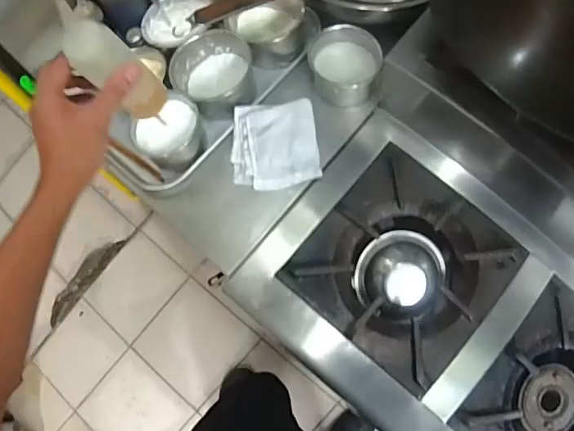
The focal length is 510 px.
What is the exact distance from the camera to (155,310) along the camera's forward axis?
1.546 meters

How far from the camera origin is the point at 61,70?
440mm

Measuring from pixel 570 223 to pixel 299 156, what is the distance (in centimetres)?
47.9

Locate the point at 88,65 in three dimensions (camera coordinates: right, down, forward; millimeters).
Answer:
(-182, -141, 429)

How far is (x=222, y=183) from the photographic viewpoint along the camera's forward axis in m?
0.835

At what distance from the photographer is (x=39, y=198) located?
1.355 feet

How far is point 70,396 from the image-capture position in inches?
58.86

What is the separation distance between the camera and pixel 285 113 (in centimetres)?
83.4

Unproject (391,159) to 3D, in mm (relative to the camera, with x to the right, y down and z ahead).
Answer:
(174, -93, 824)

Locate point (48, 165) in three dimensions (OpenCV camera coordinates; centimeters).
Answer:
(-21.6, -4.7, 42.2)

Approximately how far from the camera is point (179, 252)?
1.585 meters

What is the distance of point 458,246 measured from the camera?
0.790 metres

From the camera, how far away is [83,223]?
5.340ft

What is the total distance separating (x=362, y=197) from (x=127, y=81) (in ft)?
1.546
